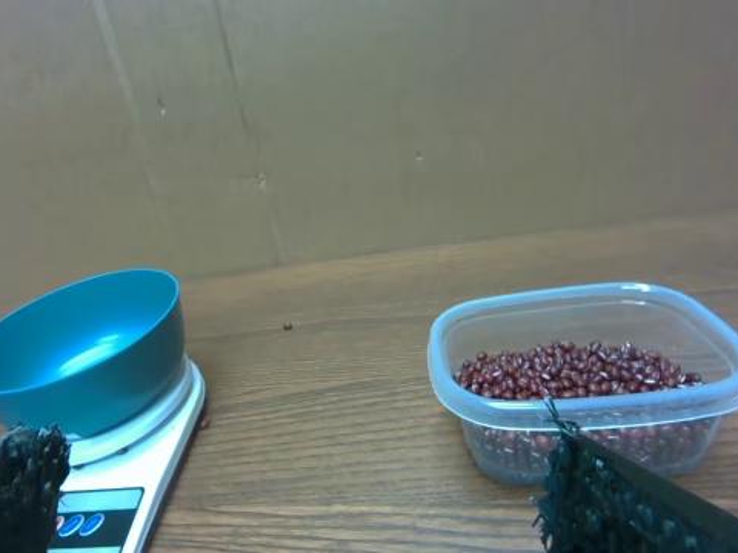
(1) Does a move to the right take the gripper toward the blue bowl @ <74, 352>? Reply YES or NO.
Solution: NO.
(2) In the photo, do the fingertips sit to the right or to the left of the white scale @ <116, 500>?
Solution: right
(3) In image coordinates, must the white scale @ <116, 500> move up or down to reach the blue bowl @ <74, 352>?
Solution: up
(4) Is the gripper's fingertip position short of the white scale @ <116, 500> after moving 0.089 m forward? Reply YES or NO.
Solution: YES.
